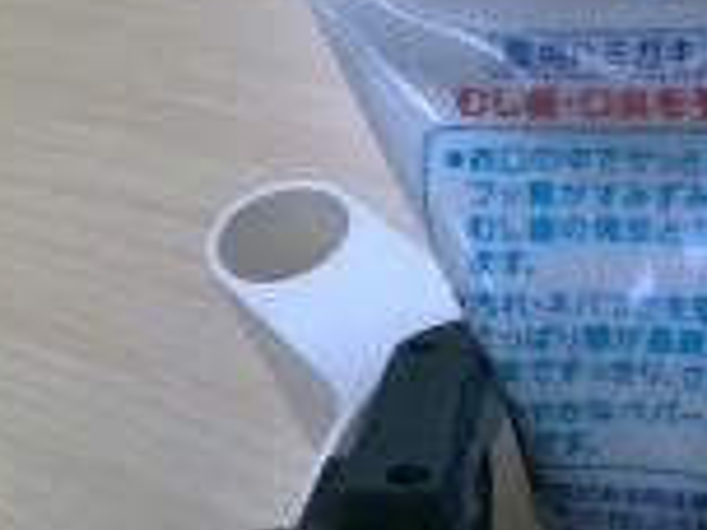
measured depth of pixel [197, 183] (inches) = 12.9
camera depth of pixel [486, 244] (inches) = 3.6
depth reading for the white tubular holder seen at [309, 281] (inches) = 5.6
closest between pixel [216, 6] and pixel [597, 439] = pixel [597, 439]
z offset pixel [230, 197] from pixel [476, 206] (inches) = 9.0
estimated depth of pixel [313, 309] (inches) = 5.4
